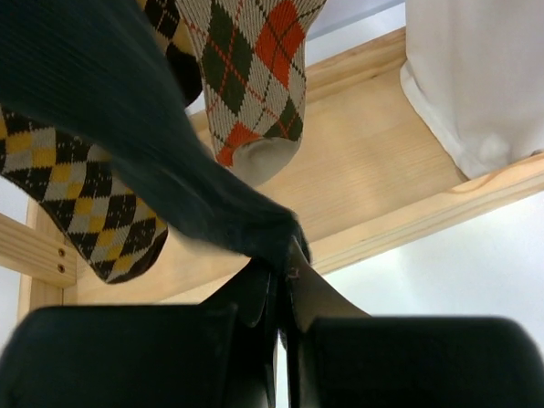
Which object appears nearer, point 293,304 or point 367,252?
point 293,304

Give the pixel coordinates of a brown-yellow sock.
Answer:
(91,199)

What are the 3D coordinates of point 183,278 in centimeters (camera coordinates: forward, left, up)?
(39.7, 9.9, -8.3)

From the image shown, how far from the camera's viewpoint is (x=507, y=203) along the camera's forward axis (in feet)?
1.125

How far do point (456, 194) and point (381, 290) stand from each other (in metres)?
0.112

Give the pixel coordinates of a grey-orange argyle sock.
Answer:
(256,61)

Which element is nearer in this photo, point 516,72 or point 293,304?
point 293,304

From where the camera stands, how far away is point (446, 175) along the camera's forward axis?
1.224 ft

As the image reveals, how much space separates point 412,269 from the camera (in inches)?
13.47

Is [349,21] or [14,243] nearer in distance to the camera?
[14,243]

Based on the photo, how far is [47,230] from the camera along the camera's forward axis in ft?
1.433

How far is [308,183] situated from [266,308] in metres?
0.340

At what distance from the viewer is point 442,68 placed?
36.9 centimetres

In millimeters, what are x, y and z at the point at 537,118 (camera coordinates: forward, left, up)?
(271, -207, 67)

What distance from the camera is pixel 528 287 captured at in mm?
309

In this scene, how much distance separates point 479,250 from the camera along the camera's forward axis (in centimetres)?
33.4

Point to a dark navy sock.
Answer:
(119, 99)

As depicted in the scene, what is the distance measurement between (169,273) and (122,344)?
0.391m

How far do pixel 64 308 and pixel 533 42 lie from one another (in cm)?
33.0

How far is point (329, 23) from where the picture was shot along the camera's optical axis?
0.554 metres
